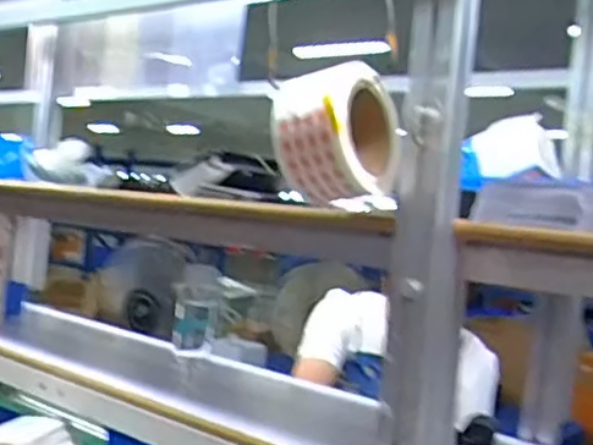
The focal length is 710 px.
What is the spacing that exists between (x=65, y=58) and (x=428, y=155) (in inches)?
48.40

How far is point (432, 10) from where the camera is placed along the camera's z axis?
23.95 inches

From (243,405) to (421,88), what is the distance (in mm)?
651

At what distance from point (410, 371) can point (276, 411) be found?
50.3cm

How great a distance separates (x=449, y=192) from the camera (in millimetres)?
613

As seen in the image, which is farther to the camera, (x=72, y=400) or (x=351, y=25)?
(x=351, y=25)

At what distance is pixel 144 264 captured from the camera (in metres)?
2.15

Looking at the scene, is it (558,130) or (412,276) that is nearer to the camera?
(412,276)

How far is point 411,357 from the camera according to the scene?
1.979ft

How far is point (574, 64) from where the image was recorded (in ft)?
3.08

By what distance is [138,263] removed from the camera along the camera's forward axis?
2161 millimetres

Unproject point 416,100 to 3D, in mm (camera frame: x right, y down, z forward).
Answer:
(104, -105, 613)

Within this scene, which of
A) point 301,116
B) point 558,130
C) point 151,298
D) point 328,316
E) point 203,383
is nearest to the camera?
point 301,116

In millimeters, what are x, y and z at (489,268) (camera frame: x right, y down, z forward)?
(185, 44, 680)

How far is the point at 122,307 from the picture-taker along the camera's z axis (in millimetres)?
2086

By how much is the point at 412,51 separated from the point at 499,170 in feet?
1.16

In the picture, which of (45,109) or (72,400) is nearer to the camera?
(72,400)

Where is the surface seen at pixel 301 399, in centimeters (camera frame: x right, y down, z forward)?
(0.7, 26.1, 104.2)

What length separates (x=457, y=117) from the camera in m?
0.61

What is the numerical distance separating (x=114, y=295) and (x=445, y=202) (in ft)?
5.78

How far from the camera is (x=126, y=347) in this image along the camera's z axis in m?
1.18

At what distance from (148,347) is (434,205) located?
70.4 cm

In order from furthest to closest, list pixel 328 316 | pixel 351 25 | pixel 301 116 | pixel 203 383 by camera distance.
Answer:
pixel 328 316 → pixel 351 25 → pixel 203 383 → pixel 301 116
